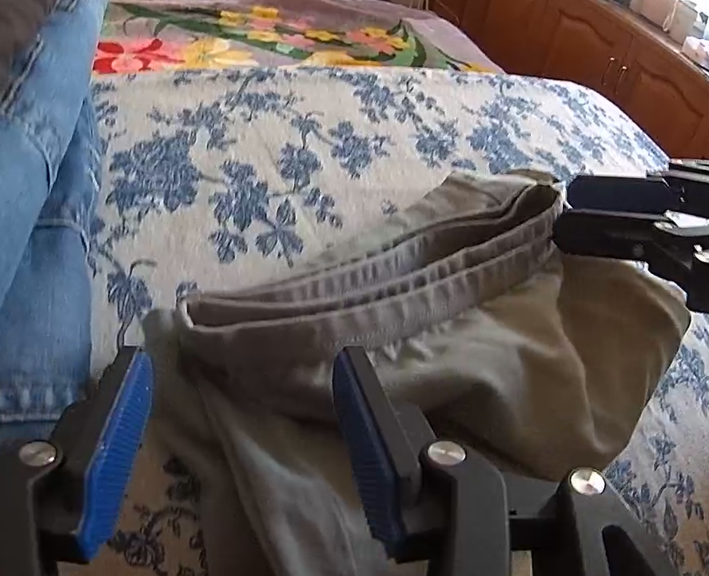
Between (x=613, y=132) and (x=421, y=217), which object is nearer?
(x=421, y=217)

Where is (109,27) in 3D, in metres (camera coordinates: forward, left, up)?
(0.882, 0.526, 0.582)

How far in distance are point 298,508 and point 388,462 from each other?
0.056m

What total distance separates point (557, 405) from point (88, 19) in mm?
244

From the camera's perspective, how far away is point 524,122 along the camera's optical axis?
1.189 ft

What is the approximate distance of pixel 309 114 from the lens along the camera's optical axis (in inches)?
11.59

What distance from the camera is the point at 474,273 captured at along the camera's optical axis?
0.173 meters

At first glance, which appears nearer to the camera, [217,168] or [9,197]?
[9,197]

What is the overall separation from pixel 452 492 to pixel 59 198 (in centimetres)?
15.8

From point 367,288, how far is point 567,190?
5.19 inches

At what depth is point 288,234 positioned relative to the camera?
0.223 m

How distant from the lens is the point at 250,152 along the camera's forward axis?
0.256 meters

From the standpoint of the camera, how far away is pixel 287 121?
28.4 cm

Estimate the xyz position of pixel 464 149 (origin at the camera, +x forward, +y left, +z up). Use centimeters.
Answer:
(30.9, -7.4, 8.8)

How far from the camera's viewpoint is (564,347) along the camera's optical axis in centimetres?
16.4

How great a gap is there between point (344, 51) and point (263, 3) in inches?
11.33

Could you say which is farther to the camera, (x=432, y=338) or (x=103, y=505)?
(x=432, y=338)

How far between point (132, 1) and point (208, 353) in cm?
119.2

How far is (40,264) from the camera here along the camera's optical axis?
133 mm

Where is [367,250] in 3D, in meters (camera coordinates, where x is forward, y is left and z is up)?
(0.211, -0.006, 0.016)

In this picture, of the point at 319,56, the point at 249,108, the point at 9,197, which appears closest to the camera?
the point at 9,197

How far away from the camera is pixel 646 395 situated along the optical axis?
16.1 centimetres

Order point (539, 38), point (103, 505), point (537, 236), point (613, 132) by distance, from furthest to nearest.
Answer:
point (539, 38) → point (613, 132) → point (537, 236) → point (103, 505)
